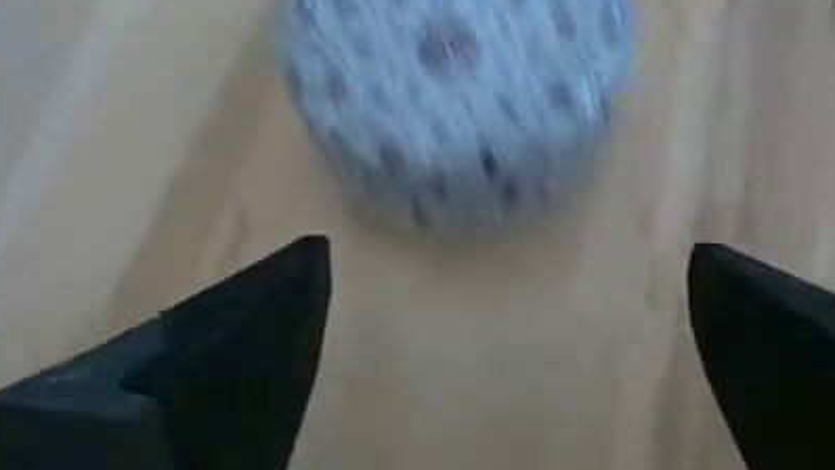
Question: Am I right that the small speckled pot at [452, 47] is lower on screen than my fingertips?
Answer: no

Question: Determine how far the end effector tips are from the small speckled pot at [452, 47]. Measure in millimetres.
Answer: 42 mm

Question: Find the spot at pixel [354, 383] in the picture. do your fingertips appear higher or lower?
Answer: higher

